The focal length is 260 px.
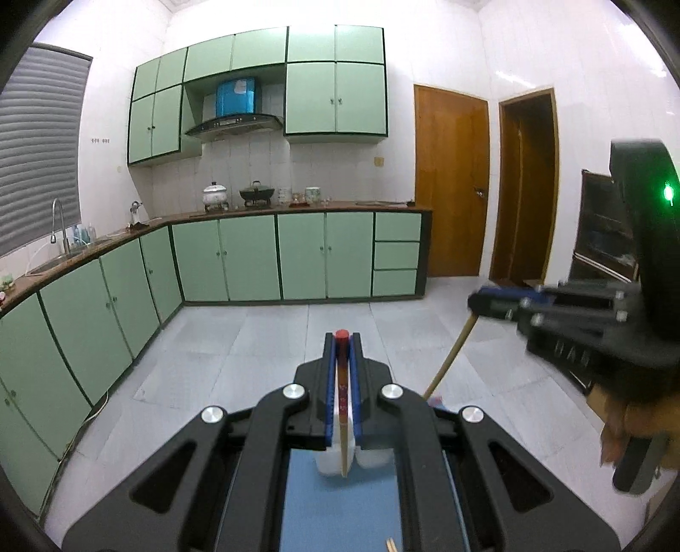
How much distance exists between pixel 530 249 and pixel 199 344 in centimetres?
340.0

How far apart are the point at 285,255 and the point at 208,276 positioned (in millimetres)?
706

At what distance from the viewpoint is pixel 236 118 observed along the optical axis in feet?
5.276

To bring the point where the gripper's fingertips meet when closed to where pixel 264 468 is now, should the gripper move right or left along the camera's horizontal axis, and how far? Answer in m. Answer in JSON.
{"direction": "left", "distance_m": 0.017}

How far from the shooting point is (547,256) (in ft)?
5.617

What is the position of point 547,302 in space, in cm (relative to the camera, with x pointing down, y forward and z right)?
(1.4, 12.1, 12.4)

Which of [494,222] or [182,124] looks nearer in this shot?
[182,124]

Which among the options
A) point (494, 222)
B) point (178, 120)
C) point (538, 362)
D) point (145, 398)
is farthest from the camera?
point (494, 222)

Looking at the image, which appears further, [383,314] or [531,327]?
[383,314]

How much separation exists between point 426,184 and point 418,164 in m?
0.219

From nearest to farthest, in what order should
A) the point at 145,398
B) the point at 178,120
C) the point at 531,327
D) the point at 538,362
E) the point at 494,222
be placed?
the point at 531,327 < the point at 145,398 < the point at 538,362 < the point at 178,120 < the point at 494,222

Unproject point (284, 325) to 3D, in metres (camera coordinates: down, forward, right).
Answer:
(0.335, 1.818, -0.407)

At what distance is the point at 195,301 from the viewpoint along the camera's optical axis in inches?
81.03

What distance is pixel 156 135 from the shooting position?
61.95 inches

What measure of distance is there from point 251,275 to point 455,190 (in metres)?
2.125

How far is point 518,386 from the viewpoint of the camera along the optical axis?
112.1 cm

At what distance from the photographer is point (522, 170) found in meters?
2.129

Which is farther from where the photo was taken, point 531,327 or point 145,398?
point 145,398

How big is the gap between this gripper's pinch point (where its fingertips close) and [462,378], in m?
1.406

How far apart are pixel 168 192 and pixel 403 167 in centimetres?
238.8

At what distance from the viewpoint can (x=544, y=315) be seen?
0.097m

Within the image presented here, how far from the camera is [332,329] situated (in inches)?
69.93

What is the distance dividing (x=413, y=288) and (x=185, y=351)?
1.820 metres

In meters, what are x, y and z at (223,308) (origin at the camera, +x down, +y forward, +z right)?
(0.251, 2.053, -1.009)

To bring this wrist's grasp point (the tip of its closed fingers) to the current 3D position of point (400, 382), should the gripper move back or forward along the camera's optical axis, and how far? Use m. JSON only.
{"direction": "forward", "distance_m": 1.137}

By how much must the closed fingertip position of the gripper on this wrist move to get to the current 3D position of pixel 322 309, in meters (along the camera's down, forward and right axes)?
(0.209, 1.932, -0.151)

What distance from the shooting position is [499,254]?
8.311 ft
